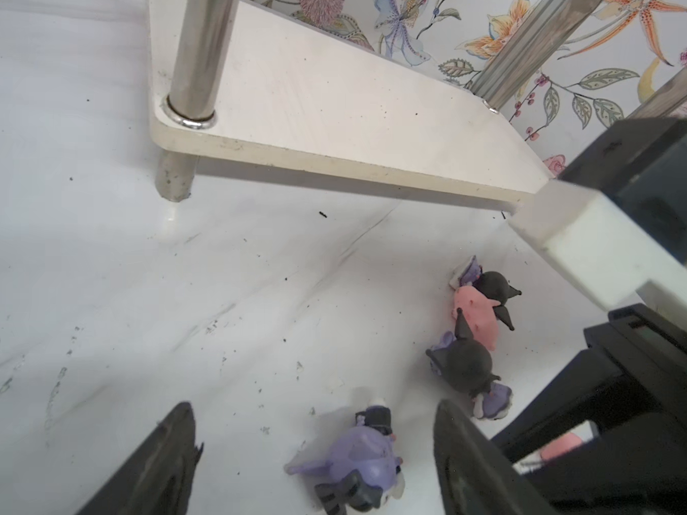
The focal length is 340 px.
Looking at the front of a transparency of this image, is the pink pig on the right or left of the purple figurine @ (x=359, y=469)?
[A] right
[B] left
A
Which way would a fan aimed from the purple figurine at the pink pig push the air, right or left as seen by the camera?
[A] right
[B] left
A
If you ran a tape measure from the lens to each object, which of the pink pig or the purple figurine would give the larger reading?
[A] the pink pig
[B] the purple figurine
A
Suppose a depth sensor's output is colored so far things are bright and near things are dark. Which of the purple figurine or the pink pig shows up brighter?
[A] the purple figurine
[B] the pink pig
B
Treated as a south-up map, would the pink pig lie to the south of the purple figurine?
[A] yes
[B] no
A
